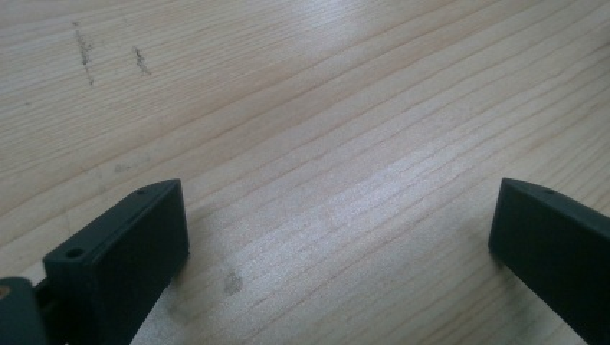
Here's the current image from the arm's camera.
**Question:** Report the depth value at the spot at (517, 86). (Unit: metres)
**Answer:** 0.135 m

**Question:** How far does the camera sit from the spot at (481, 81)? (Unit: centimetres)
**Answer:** 13.6 cm

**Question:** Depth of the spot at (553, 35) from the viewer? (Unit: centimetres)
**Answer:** 14.6 cm

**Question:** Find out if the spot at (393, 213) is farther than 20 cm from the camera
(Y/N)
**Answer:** N

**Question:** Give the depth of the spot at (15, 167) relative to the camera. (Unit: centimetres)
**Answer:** 11.7 cm

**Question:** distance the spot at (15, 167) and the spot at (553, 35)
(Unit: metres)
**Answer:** 0.237 m

